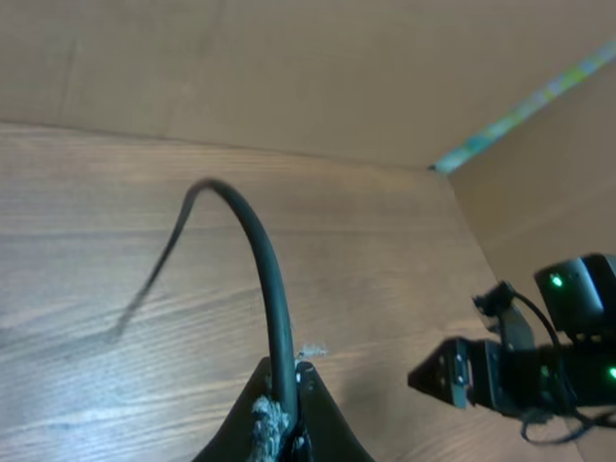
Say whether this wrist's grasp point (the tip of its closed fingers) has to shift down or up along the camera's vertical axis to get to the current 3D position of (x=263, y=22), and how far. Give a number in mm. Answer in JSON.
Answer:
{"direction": "up", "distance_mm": 298}

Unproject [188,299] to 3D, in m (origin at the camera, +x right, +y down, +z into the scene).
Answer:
(-0.160, 0.092, 0.550)

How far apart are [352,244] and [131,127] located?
1.385 feet

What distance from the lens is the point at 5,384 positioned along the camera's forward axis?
40.1cm

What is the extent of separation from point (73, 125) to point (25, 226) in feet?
0.553

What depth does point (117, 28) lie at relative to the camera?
1.532ft

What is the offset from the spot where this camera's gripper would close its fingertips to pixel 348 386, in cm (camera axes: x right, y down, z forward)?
(6.5, 20.0, 53.0)

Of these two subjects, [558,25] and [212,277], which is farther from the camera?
[558,25]

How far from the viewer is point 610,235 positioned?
2.687 ft

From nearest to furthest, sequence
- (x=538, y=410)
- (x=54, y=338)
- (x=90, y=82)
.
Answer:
(x=538, y=410) → (x=54, y=338) → (x=90, y=82)

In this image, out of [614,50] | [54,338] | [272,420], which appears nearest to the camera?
[272,420]

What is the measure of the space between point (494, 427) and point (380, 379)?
266mm

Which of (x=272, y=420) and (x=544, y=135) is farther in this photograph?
(x=544, y=135)

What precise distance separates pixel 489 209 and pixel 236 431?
1048 mm

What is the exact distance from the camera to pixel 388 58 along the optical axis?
65.4 centimetres

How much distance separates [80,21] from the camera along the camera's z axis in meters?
0.444

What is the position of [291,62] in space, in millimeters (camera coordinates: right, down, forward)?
(-24, -243, 599)

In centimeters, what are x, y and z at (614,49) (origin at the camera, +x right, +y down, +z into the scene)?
(58.3, -34.6, 81.1)

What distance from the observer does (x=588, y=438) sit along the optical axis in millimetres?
856

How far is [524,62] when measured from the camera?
77.0cm

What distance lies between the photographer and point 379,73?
68.1 cm

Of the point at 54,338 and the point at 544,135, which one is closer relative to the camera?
the point at 54,338

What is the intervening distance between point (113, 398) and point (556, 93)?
3.235 ft

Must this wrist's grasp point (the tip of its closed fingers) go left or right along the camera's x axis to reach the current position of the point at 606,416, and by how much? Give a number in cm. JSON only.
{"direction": "right", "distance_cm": 26.9}

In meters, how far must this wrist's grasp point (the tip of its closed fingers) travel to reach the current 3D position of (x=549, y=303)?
0.380

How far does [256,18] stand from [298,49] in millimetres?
84

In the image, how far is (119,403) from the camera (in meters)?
0.449
